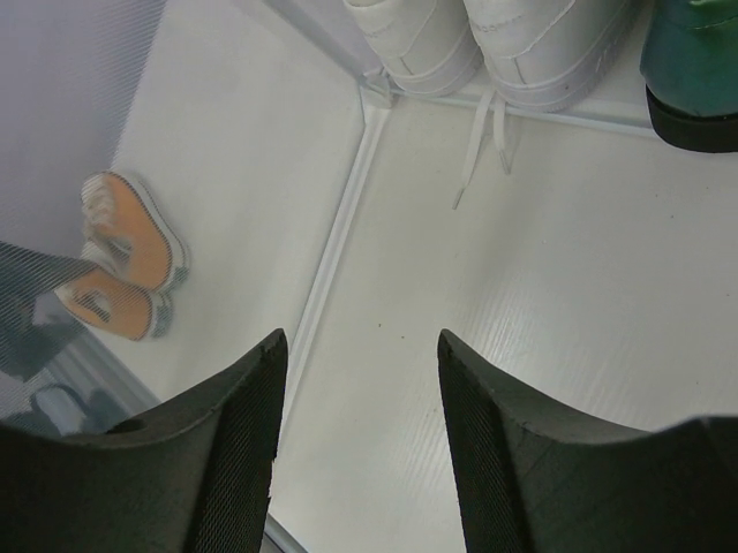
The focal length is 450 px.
Measured from the camera, the spot at (318, 461) is 0.40 m away.
Seen from the camera, the spot at (379, 475) lies at a depth of 0.36 m.
The depth of the spot at (504, 265) minus the depth of the spot at (701, 133) comes out to 0.09 m.
The spot at (309, 20) appears at a camera distance of 0.31 m.
In this image, the depth of the spot at (619, 234) is roughly 0.29 m.
From the lens, the spot at (28, 33) is about 0.59 m away.
The vector from the spot at (309, 20) to the spot at (28, 33) has a length of 0.51 m.
Going straight from the spot at (701, 133) to the spot at (318, 461) covers 0.36 m.
